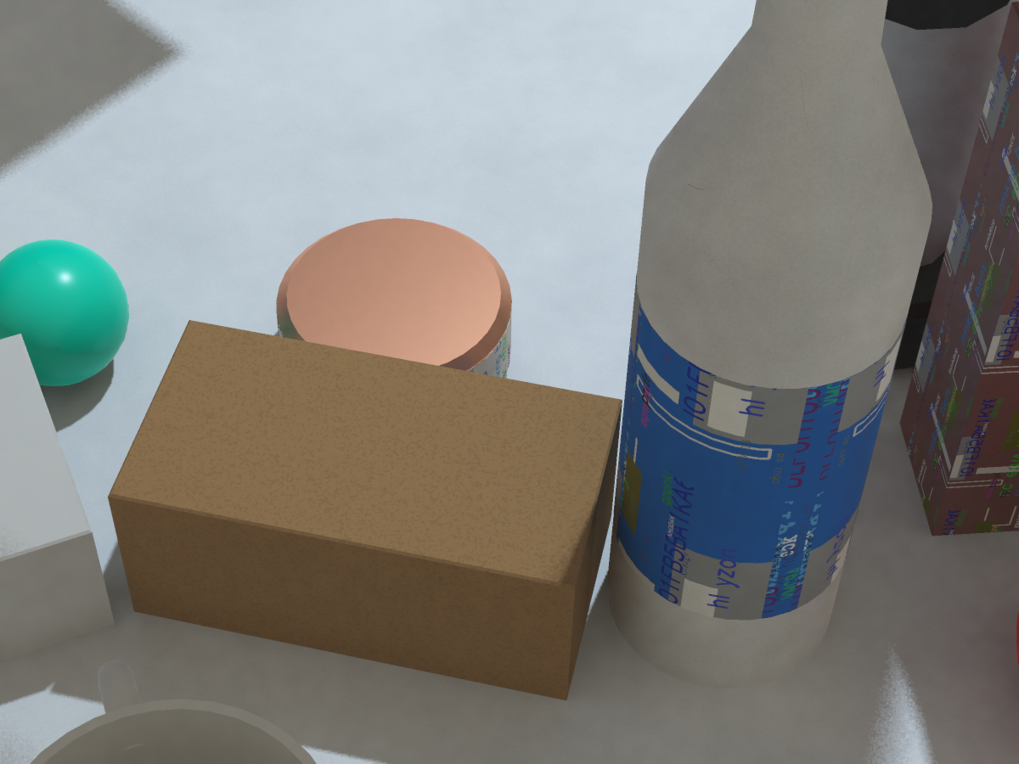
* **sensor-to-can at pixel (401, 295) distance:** 69 cm.
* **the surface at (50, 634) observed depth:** 63 cm.
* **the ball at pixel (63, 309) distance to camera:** 67 cm.
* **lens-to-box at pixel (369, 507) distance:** 59 cm.
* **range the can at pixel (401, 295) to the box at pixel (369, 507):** 12 cm.
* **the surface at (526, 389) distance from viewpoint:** 63 cm.
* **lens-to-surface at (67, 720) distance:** 62 cm.
